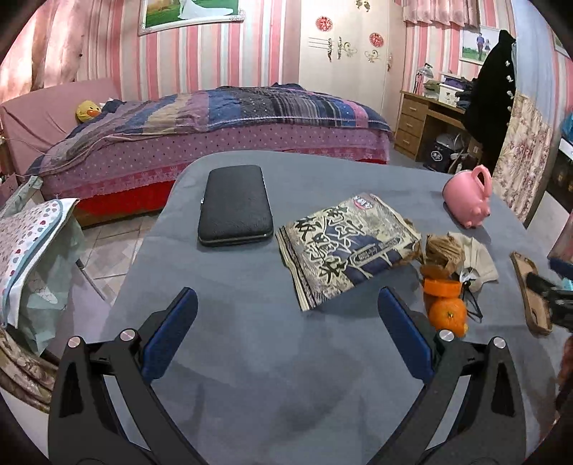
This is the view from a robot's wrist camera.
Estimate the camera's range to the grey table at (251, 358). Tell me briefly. That's 13.4cm.
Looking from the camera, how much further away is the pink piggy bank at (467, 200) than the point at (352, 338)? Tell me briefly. 9.9cm more distance.
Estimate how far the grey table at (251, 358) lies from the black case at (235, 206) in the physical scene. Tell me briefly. About 16.7cm, straight-line.
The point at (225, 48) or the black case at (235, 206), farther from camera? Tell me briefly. The point at (225, 48) is further.
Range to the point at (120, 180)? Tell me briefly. The camera is 83.5cm from the point at (120, 180).
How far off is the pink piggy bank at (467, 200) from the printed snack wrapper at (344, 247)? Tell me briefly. It comes to 23.8cm.
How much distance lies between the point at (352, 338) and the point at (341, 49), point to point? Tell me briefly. I'd say 282.3cm.
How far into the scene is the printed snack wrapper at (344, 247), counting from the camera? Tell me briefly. 18.6cm or so.
